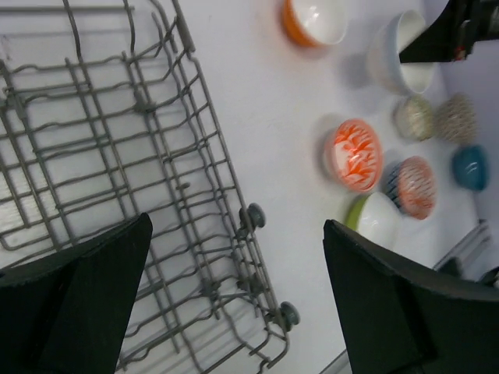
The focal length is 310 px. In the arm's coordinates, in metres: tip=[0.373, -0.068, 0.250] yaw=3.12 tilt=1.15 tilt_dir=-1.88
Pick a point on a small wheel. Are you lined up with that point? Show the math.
Small wheel: at (290, 313)
Where the gripper would land, going straight down: (133, 234)
Gap right in the picture ≈ 0.154 m
Gap up in the picture ≈ -0.084 m
Picture right, in the arm's axes = (cos(yaw), sin(yaw)) = (cos(3.12), sin(3.12)) = (-1.000, 0.022)
Picture up, in the arm's axes = (-sin(yaw), cos(yaw)) = (-0.022, -1.000)
Move = gap right × picture right + gap up × picture up = 0.154 × (-1.000, 0.022) + (-0.084) × (-0.022, -1.000) = (-0.152, 0.087) m
New position = tip + move = (0.373, -0.068) + (-0.152, 0.087) = (0.221, 0.019) m
Distance to move = √((-0.152)² + 0.087²) = 0.175 m
Lined up (within 0.02 m)? 0.175 ≥ 0.02, so no
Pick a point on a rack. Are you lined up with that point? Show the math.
Rack: at (111, 138)
Where the gripper would land, going straight down: (133, 234)
Gap right in the picture ≈ -0.033 m
Gap up in the picture ≈ 0.105 m
Picture right, in the arm's axes = (cos(yaw), sin(yaw)) = (cos(3.12), sin(3.12)) = (-1.000, 0.022)
Picture up, in the arm's axes = (-sin(yaw), cos(yaw)) = (-0.022, -1.000)
Move = gap right × picture right + gap up × picture up = -0.033 × (-1.000, 0.022) + 0.105 × (-0.022, -1.000) = (0.031, -0.106) m
New position = tip + move = (0.373, -0.068) + (0.031, -0.106) = (0.404, -0.174) m
Distance to move = √(0.031² + (-0.106)²) = 0.110 m
Lined up (within 0.02 m)? 0.110 ≥ 0.02, so no
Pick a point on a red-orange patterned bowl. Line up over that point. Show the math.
Red-orange patterned bowl: at (352, 148)
Where the gripper would land, going straight down: (133, 234)
Gap right in the picture ≈ 0.337 m
Gap up in the picture ≈ 0.153 m
Picture right, in the arm's axes = (cos(yaw), sin(yaw)) = (cos(3.12), sin(3.12)) = (-1.000, 0.022)
Picture up, in the arm's axes = (-sin(yaw), cos(yaw)) = (-0.022, -1.000)
Move = gap right × picture right + gap up × picture up = 0.337 × (-1.000, 0.022) + 0.153 × (-0.022, -1.000) = (-0.340, -0.146) m
New position = tip + move = (0.373, -0.068) + (-0.340, -0.146) = (0.033, -0.214) m
Distance to move = √((-0.340)² + (-0.146)²) = 0.370 m
Already lined up (within 0.02 m)? 0.370 ≥ 0.02, so no
